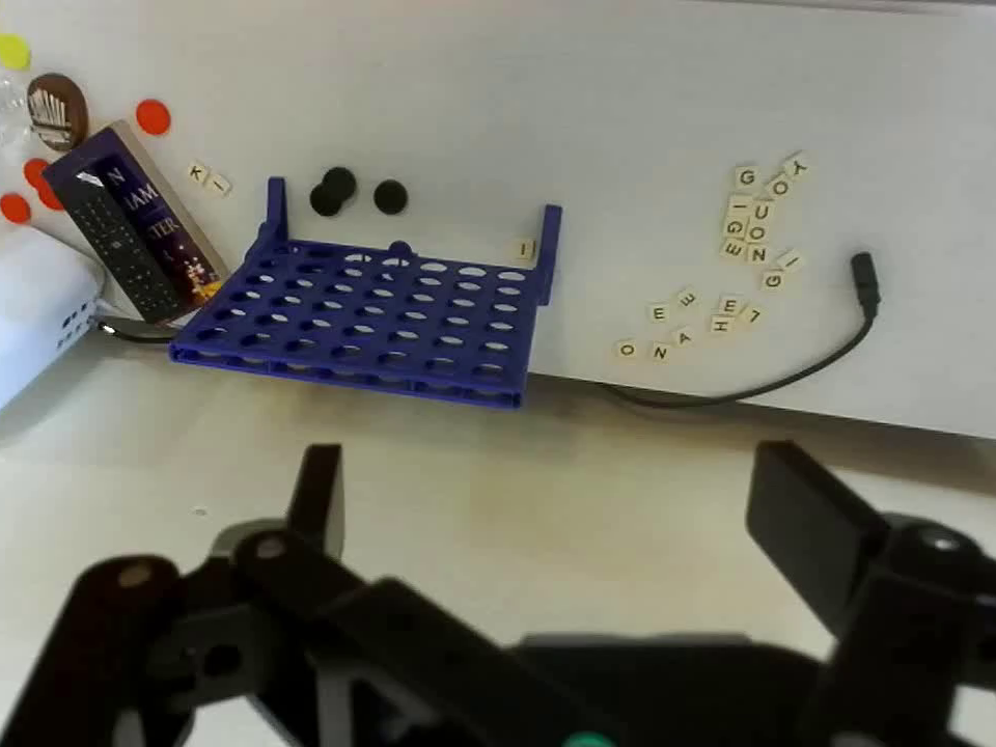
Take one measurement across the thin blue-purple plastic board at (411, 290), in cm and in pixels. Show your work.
Real size ≈ 25.8 cm
Edges: (241, 267), (537, 308)
Apparent size = √((537 − 241)² + (308 − 267)²) = 299 px
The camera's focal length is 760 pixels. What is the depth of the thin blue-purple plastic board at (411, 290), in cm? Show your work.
Distance = focal length × real size / apparent size = 760 × 25.8 / 299 = 65.6 cm
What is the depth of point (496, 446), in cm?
76.3
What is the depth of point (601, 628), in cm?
59.3
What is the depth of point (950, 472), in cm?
75.9
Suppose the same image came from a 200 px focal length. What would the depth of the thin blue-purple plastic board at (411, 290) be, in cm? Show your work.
Distance = focal length × real size / apparent size = 200 × 25.8 / 299 = 17.3 cm
